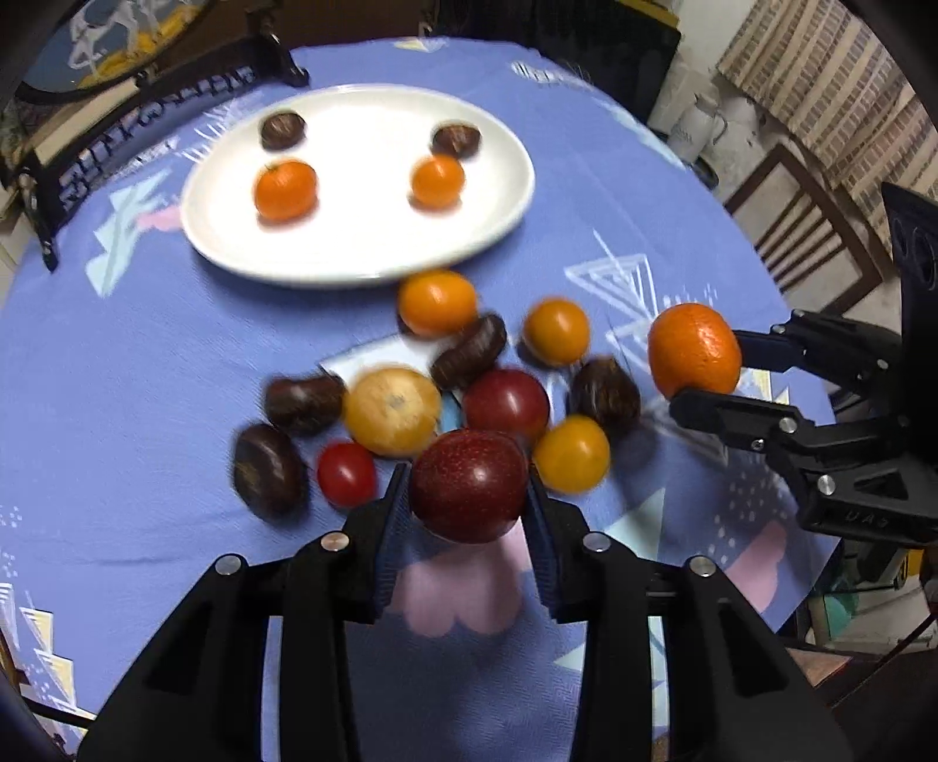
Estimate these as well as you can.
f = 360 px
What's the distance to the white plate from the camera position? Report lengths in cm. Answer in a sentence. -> The estimated depth of the white plate from the camera is 25.1 centimetres.
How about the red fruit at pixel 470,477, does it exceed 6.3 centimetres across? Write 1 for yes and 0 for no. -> 0
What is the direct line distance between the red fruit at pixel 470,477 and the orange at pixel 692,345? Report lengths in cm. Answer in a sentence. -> Going straight from the red fruit at pixel 470,477 to the orange at pixel 692,345 covers 9.3 centimetres.
